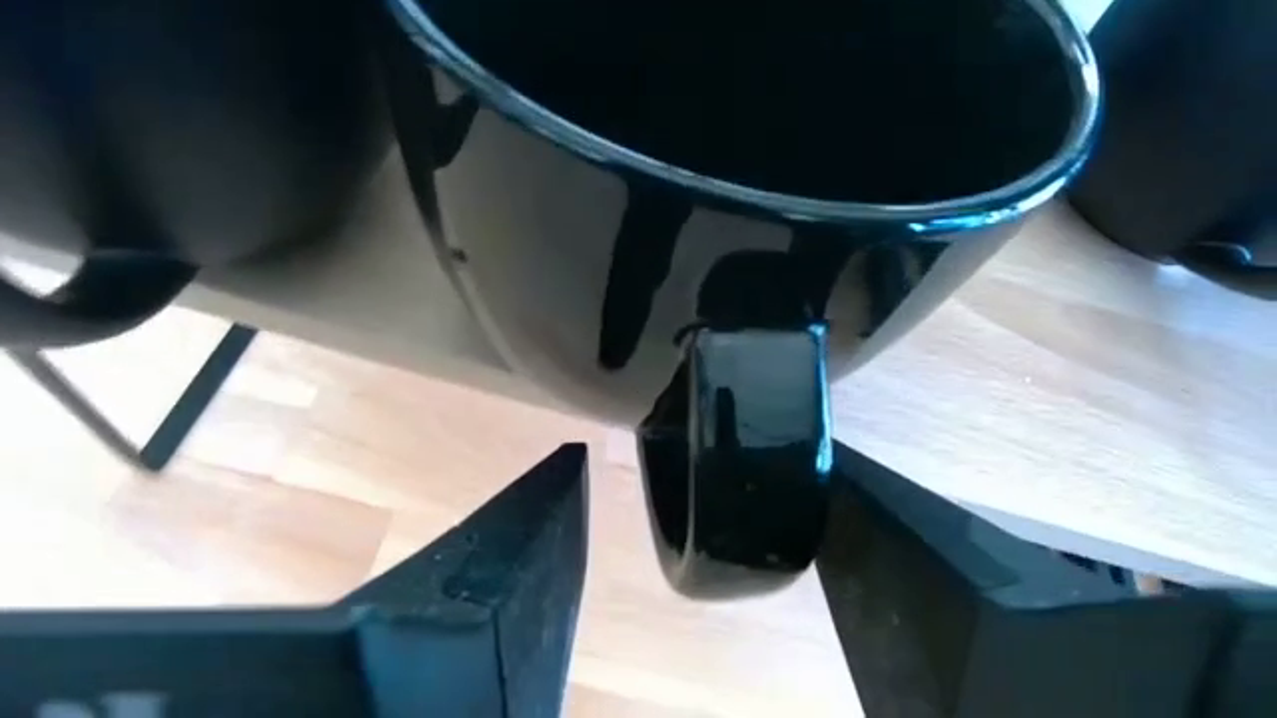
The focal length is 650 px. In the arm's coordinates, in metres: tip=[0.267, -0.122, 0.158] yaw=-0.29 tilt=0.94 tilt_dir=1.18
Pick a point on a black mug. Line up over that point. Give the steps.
Black mug: pixel (659, 188)
Where the gripper would land: (700, 468)
Offset right in the picture ≈ -0.016 m
Offset up in the picture ≈ 0.008 m
Picture right, in the arm's axes = (cos(yaw), sin(yaw)) = (cos(-0.29), sin(-0.29)) = (0.958, -0.286)
Picture up, in the arm's axes = (-sin(yaw), cos(yaw)) = (0.286, 0.958)
Move = offset right × picture right + offset up × picture up = -0.016 × (0.958, -0.286) + 0.008 × (0.286, 0.958) = (-0.013, 0.012) m
Goal = tip + move = (0.267, -0.122) + (-0.013, 0.012) = (0.254, -0.110) m
Length of the move = √((-0.013)² + 0.012²) = 0.018 m
Lined up before moving (within 0.02 m)? 0.018 < 0.02, so yes
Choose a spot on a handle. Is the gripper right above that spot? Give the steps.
Handle: pixel (126, 282)
Where the gripper would land: (700, 468)
Offset right in the picture ≈ -0.104 m
Offset up in the picture ≈ 0.031 m
Picture right, in the arm's axes = (cos(yaw), sin(yaw)) = (cos(-0.29), sin(-0.29)) = (0.958, -0.286)
Picture up, in the arm's axes = (-sin(yaw), cos(yaw)) = (0.286, 0.958)
Move = offset right × picture right + offset up × picture up = -0.104 × (0.958, -0.286) + 0.031 × (0.286, 0.958) = (-0.091, 0.059) m
Goal = tip + move = (0.267, -0.122) + (-0.091, 0.059) = (0.176, -0.063) m
Length of the move = √((-0.091)² + 0.059²) = 0.108 m
Lined up (within 0.02 m)? 0.108 ≥ 0.02, so no
